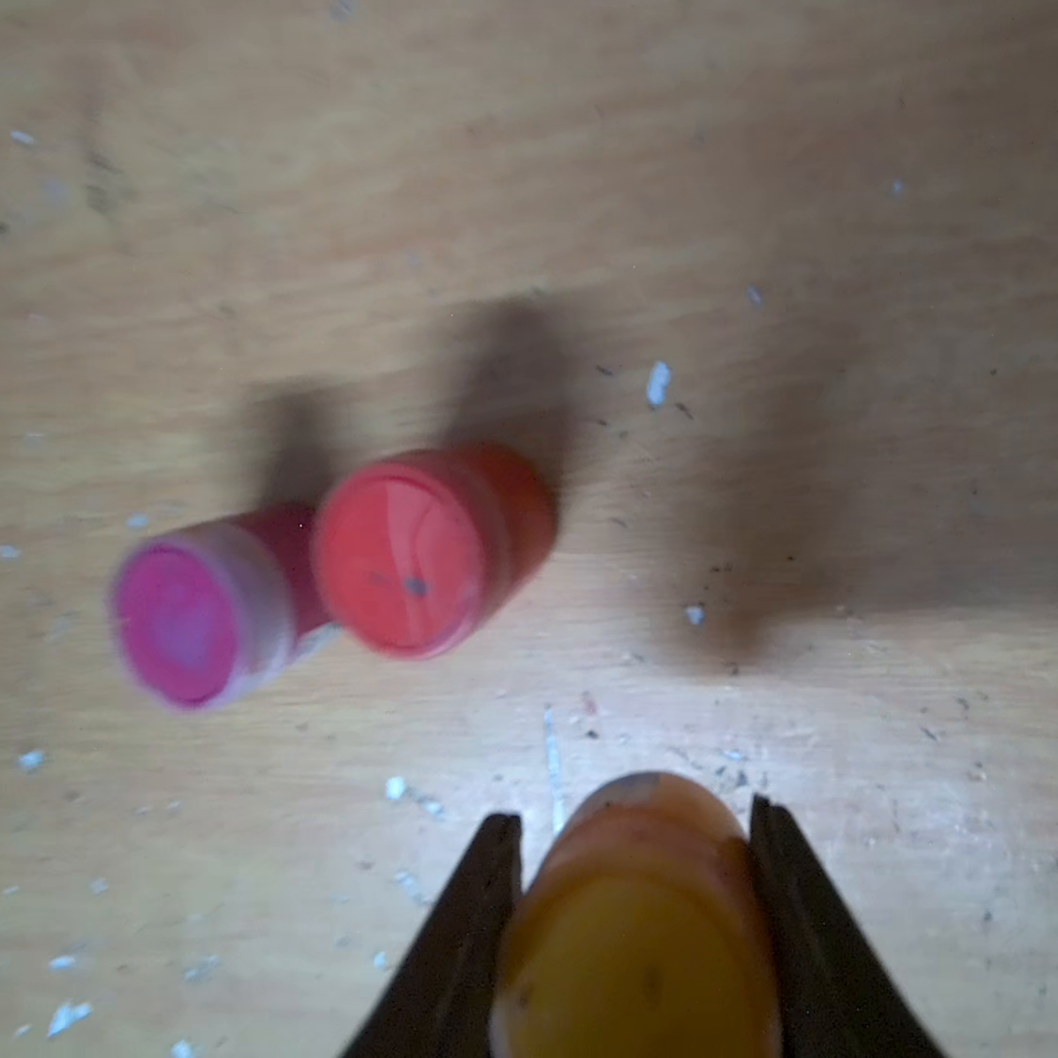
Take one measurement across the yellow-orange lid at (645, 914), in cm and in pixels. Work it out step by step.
True span ≈ 2.8 cm
Edge pixels: (513, 914), (764, 914)
Span in pixels = 764 − 513 = 251 px
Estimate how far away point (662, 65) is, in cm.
11.7
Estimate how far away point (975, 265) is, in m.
0.111
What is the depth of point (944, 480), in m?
0.117
